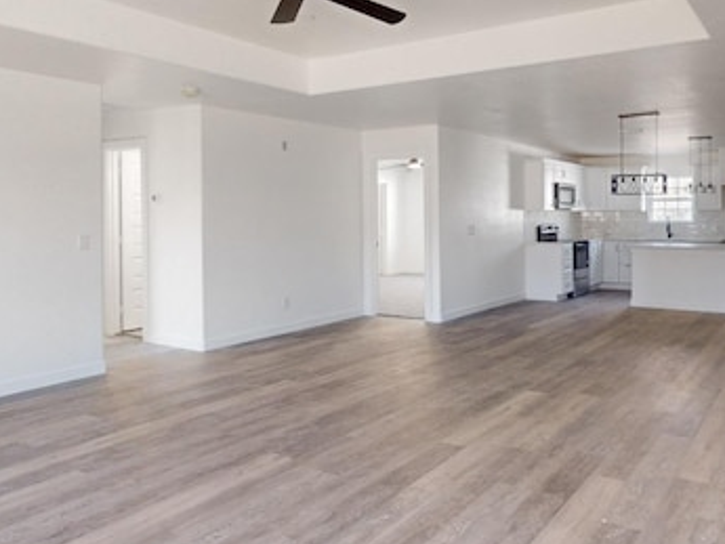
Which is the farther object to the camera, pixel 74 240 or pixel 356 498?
pixel 74 240

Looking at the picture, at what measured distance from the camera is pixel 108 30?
4.07 metres

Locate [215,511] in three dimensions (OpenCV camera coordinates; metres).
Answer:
(-0.63, 1.04, 3.00)

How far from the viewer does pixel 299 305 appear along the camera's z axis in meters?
7.33

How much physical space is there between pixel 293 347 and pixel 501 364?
2.07m

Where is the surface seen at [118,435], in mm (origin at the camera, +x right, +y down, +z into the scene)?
(-1429, 953, 4049)

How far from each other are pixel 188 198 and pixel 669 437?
461 cm

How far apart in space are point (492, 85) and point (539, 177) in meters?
4.65

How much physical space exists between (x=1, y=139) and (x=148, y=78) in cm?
111

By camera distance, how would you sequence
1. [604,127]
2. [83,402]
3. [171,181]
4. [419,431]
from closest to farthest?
[419,431] < [83,402] < [171,181] < [604,127]

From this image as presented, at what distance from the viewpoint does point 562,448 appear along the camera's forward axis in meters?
3.57

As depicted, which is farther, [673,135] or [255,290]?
[673,135]

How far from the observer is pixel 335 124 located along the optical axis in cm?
744

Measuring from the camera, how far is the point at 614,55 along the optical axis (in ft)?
13.1

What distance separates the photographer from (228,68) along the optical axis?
15.7 ft

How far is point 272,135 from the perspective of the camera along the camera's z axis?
22.3 feet

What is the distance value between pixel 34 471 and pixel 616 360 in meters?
4.41

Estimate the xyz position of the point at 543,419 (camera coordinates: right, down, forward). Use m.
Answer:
(1.15, 0.92, 4.06)

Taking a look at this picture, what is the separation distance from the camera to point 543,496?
3.00m

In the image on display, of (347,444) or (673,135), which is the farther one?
(673,135)

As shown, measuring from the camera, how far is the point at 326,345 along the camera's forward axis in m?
6.47

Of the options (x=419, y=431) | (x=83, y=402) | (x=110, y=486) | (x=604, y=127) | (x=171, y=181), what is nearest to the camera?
(x=110, y=486)

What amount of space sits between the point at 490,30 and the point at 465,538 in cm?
339
